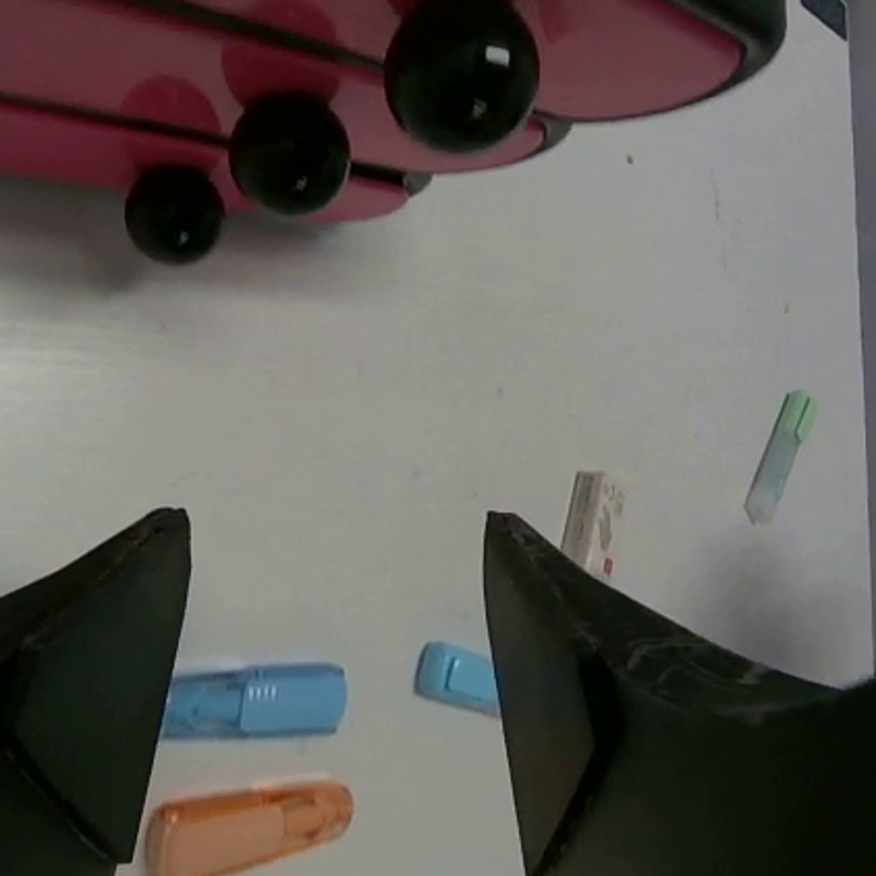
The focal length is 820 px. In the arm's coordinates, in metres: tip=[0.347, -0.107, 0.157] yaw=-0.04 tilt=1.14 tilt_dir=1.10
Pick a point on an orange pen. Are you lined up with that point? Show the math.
Orange pen: at (204, 839)
Spot straight below the gripper: (39, 519)
Error right in the image ≈ 0.057 m
Error up in the image ≈ -0.109 m
Image right, in the arm's axes = (cos(yaw), sin(yaw)) = (cos(-0.04), sin(-0.04)) = (0.999, -0.040)
Image up, in the arm's axes = (-sin(yaw), cos(yaw)) = (0.040, 0.999)
Move = error right × image right + error up × image up = 0.057 × (0.999, -0.040) + (-0.109) × (0.040, 0.999) = (0.053, -0.111) m
Goal = tip + move = (0.347, -0.107) + (0.053, -0.111) = (0.400, -0.218) m
Length of the move = √(0.053² + (-0.111)²) = 0.123 m
Lined up (within 0.02 m)? 0.123 ≥ 0.02, so no
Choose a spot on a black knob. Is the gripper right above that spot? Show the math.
Black knob: at (463, 57)
Spot straight below the gripper: (39, 519)
Error right in the image ≈ 0.013 m
Error up in the image ≈ 0.087 m
Image right, in the arm's axes = (cos(yaw), sin(yaw)) = (cos(-0.04), sin(-0.04)) = (0.999, -0.040)
Image up, in the arm's axes = (-sin(yaw), cos(yaw)) = (0.040, 0.999)
Move = error right × image right + error up × image up = 0.013 × (0.999, -0.040) + 0.087 × (0.040, 0.999) = (0.016, 0.086) m
Goal = tip + move = (0.347, -0.107) + (0.016, 0.086) = (0.363, -0.021) m
Length of the move = √(0.016² + 0.086²) = 0.087 m
Lined up (within 0.02 m)? 0.087 ≥ 0.02, so no
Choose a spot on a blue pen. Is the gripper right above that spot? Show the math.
Blue pen: at (260, 700)
Spot straight below the gripper: (39, 519)
Error right in the image ≈ 0.078 m
Error up in the image ≈ -0.065 m
Image right, in the arm's axes = (cos(yaw), sin(yaw)) = (cos(-0.04), sin(-0.04)) = (0.999, -0.040)
Image up, in the arm's axes = (-sin(yaw), cos(yaw)) = (0.040, 0.999)
Move = error right × image right + error up × image up = 0.078 × (0.999, -0.040) + (-0.065) × (0.040, 0.999) = (0.075, -0.068) m
Goal = tip + move = (0.347, -0.107) + (0.075, -0.068) = (0.422, -0.175) m
Length of the move = √(0.075² + (-0.068)²) = 0.101 m
Lined up (within 0.02 m)? 0.101 ≥ 0.02, so no
